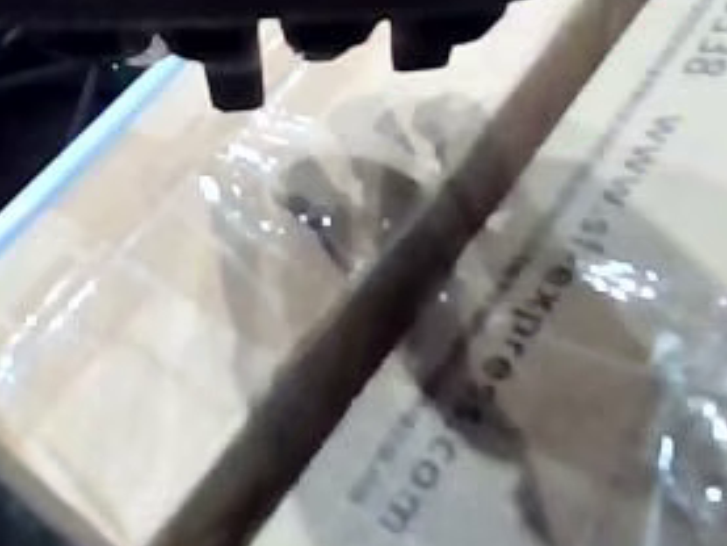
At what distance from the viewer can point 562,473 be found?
146 millimetres

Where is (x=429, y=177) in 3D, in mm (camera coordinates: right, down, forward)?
(15, -22, 191)

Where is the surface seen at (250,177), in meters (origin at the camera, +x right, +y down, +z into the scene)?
(-0.030, -0.026, 0.213)

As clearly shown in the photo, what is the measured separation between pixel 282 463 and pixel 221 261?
0.177 feet

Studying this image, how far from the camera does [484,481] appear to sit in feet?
0.493

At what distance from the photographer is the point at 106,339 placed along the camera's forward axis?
0.193 metres

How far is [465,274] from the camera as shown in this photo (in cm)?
18.1

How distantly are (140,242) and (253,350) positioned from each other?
5.7 cm

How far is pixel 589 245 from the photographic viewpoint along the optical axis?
0.569 feet

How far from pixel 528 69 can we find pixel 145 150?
0.113 m

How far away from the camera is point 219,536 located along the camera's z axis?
0.524 ft

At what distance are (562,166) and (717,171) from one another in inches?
1.16

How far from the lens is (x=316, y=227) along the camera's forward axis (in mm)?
194

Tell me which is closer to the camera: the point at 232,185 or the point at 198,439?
the point at 198,439

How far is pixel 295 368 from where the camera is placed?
6.67 inches

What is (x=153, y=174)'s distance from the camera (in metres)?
0.228

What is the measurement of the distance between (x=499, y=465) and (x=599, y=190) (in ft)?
0.214

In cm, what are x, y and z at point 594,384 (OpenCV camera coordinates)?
(4.0, 1.9, 15.5)
